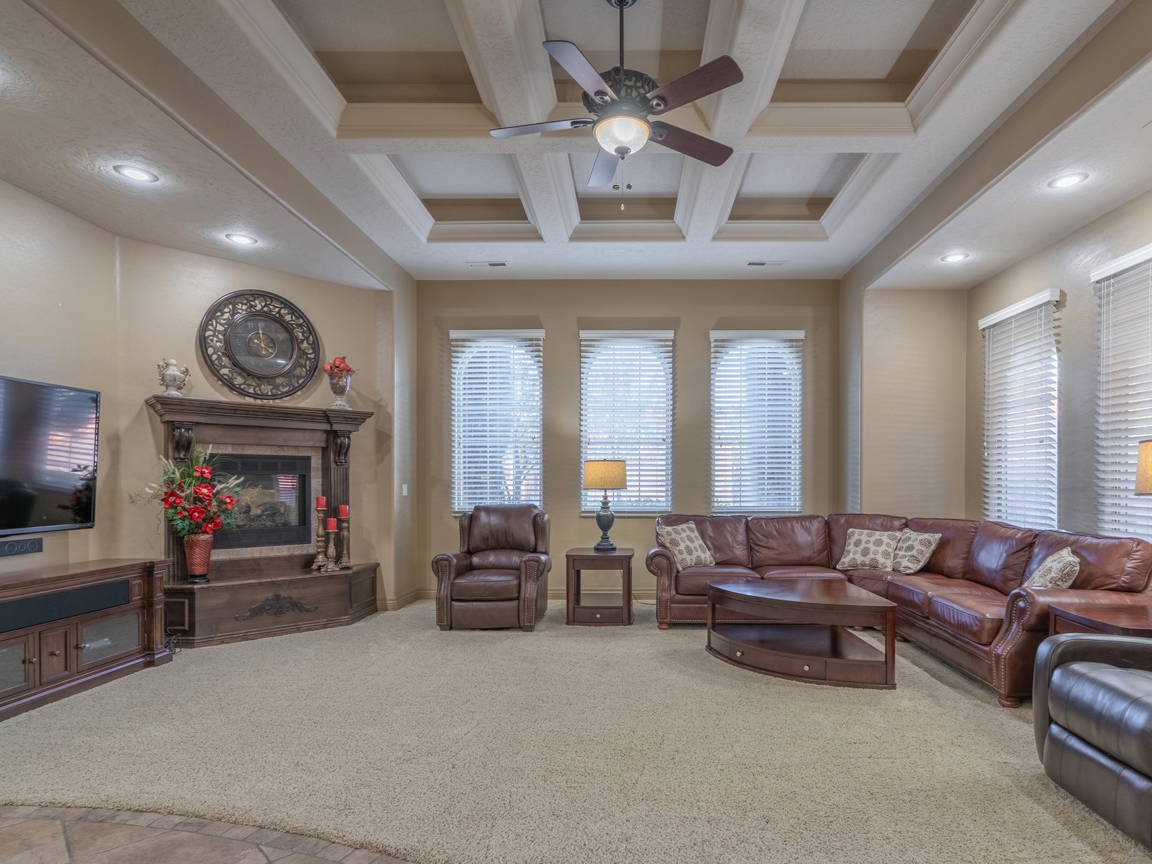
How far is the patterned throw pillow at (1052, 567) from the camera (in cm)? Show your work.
Edge pixels: (1067, 547), (1030, 587)
Real size ≈ 32.2 cm
Apparent size = sqrt((1067 - 1030)^2 + (587 - 547)^2) = 54 px
Focal length ≈ 630 px
Depth = focal length * real size / apparent size = 630 * 32.2 / 54 = 375.7 cm
